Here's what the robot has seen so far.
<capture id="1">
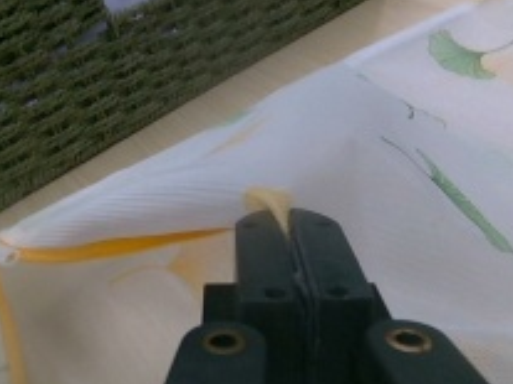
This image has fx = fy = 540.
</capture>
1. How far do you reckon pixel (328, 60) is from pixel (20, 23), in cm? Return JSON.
{"answer_cm": 19.6}
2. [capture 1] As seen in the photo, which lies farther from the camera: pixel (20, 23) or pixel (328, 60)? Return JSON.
{"answer": "pixel (328, 60)"}
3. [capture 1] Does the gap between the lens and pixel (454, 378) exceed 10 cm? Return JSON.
{"answer": false}
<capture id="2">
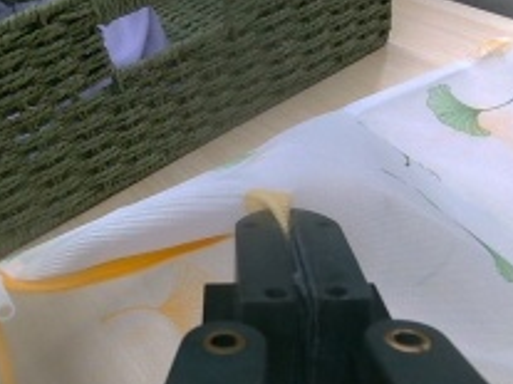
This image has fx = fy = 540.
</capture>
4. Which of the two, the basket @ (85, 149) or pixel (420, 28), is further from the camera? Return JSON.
{"answer": "pixel (420, 28)"}
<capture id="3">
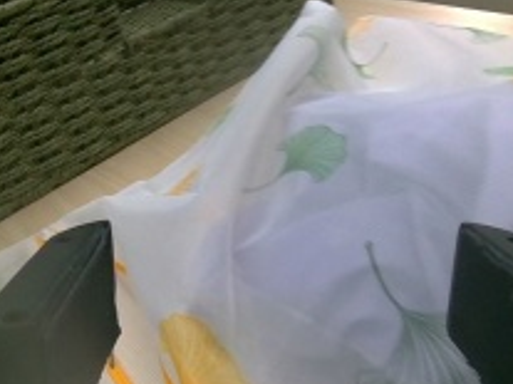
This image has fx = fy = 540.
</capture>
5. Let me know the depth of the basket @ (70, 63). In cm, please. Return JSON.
{"answer_cm": 35.5}
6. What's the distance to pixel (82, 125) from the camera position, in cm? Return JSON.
{"answer_cm": 37.5}
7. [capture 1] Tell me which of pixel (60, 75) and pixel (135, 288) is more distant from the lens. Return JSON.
{"answer": "pixel (60, 75)"}
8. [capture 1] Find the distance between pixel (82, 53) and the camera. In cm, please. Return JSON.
{"answer_cm": 30.2}
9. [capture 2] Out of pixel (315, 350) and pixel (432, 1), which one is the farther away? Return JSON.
{"answer": "pixel (432, 1)"}
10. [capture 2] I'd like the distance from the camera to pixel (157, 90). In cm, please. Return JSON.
{"answer_cm": 32.5}
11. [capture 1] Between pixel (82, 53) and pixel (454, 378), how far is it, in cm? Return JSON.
{"answer_cm": 28.5}
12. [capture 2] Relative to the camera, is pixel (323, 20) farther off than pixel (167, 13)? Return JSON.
{"answer": false}
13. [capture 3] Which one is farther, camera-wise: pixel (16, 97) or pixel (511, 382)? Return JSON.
{"answer": "pixel (16, 97)"}
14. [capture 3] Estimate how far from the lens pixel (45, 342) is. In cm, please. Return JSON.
{"answer_cm": 6.6}
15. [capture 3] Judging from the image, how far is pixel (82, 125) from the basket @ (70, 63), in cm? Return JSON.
{"answer_cm": 4.3}
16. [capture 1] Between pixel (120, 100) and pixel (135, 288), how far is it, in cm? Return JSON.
{"answer_cm": 17.9}
